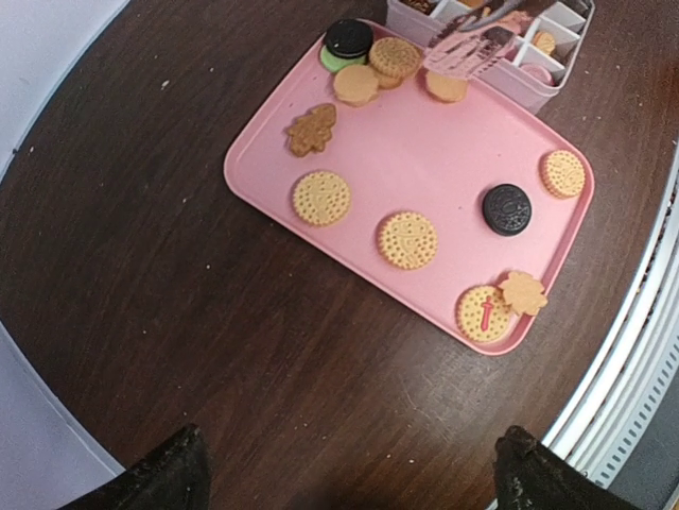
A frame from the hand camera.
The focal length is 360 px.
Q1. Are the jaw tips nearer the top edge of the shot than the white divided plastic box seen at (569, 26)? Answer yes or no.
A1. No

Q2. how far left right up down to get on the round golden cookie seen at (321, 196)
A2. 26 millimetres to the left and 19 millimetres up

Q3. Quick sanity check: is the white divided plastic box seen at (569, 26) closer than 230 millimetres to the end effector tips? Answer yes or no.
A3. No

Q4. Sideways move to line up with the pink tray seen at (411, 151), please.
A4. 51 millimetres to the right

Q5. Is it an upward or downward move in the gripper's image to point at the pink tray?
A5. Up

